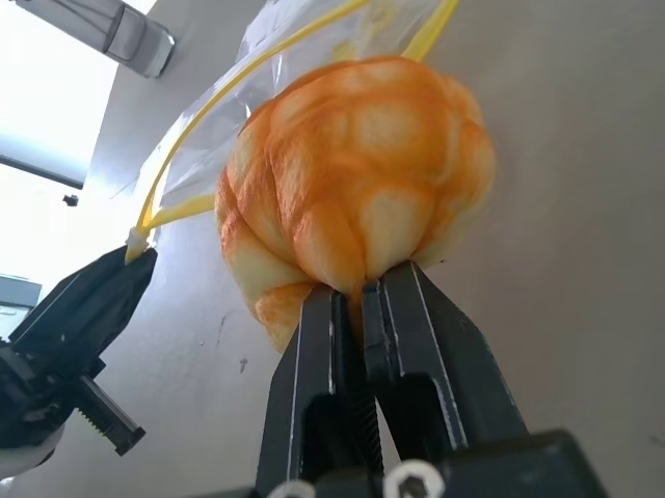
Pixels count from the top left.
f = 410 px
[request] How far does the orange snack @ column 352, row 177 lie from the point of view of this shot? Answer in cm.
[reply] 7.6 centimetres
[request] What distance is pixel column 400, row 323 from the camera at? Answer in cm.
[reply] 6.7 centimetres
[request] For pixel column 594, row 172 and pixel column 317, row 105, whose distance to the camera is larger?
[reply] pixel column 594, row 172
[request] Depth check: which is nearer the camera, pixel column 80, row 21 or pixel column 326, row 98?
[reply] pixel column 326, row 98
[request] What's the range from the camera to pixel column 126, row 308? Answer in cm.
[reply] 20.3 centimetres
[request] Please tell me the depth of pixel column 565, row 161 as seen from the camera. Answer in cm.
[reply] 13.4 centimetres
